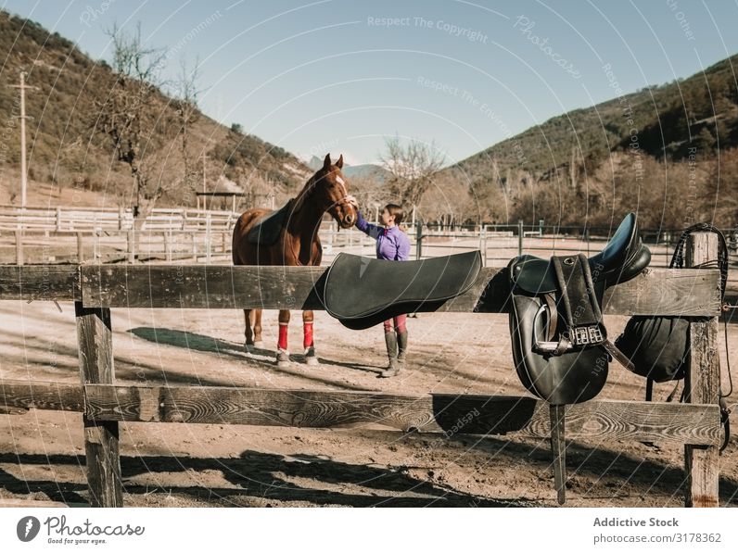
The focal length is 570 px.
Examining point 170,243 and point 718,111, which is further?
point 718,111

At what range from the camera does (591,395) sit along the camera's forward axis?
2352mm

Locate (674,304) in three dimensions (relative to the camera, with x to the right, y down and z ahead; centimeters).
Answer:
(129, 12, 241)

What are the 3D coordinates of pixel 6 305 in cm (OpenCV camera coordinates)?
(-707, 56, 1115)

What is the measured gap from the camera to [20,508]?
8.32 ft

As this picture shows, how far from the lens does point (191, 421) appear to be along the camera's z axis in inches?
101

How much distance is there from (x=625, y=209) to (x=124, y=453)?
129 ft

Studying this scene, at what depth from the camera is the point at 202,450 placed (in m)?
4.00

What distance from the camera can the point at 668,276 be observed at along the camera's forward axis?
95.1 inches

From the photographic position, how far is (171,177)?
91.3ft

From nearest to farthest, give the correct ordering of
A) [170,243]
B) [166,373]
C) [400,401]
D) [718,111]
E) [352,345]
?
[400,401] → [166,373] → [352,345] → [170,243] → [718,111]

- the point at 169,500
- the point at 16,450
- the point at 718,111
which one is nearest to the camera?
the point at 169,500

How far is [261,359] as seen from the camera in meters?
7.04

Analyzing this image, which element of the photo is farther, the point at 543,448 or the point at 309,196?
the point at 309,196

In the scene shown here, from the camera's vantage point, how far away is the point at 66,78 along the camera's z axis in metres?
76.4

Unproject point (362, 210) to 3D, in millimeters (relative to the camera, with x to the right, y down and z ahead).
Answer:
(-150, -1410, 12250)

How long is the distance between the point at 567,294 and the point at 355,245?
72.3ft

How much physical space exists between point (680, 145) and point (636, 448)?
8675 centimetres

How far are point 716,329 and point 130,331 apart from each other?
26.7ft

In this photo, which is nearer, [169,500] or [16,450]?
[169,500]

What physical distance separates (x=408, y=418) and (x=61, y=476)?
2.36m

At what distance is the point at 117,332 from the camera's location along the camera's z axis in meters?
8.72

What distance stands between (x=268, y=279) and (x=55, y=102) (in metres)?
70.9
